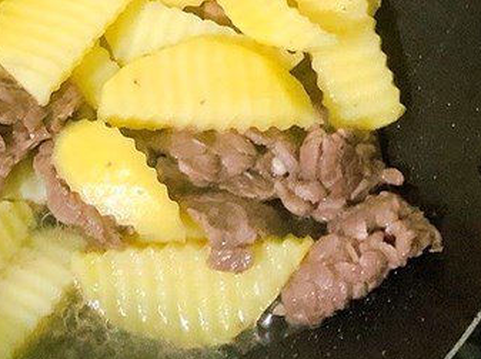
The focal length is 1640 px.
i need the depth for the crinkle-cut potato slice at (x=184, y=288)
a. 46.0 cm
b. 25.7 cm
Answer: a
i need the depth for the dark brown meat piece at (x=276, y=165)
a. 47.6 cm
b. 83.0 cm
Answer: a
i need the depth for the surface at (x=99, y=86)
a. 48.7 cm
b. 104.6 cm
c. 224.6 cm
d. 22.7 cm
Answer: a
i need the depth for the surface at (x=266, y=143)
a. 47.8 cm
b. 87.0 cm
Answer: a
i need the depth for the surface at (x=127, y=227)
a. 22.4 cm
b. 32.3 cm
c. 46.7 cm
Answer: c
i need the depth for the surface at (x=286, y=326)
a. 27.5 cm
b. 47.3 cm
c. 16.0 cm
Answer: b
